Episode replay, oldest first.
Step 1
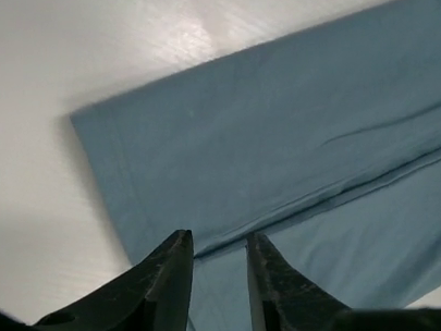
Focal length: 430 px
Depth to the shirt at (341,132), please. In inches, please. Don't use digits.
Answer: twelve inches
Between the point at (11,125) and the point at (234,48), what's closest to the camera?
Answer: the point at (11,125)
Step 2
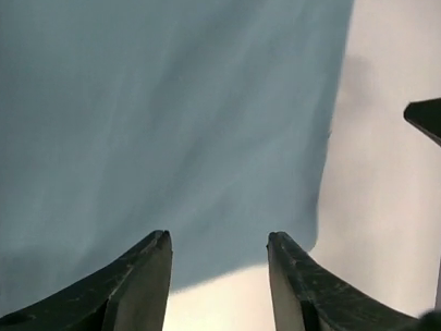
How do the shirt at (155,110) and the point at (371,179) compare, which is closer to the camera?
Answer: the shirt at (155,110)
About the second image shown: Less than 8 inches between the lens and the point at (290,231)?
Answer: no
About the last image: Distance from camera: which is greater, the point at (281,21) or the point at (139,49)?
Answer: the point at (281,21)
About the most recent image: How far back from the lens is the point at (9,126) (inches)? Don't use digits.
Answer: eight inches
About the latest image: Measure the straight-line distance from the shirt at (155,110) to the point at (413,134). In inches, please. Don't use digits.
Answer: sixteen inches
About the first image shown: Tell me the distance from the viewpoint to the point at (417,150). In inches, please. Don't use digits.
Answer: fourteen inches
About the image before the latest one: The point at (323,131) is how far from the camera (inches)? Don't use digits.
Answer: twelve inches
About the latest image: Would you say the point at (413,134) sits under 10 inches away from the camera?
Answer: no
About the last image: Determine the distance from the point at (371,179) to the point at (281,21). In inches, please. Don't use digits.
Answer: nine inches
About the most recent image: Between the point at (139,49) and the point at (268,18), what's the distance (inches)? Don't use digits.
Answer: five inches
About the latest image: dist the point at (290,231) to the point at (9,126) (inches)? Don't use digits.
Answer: nine inches
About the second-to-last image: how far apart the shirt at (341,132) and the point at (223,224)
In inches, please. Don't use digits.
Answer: four inches
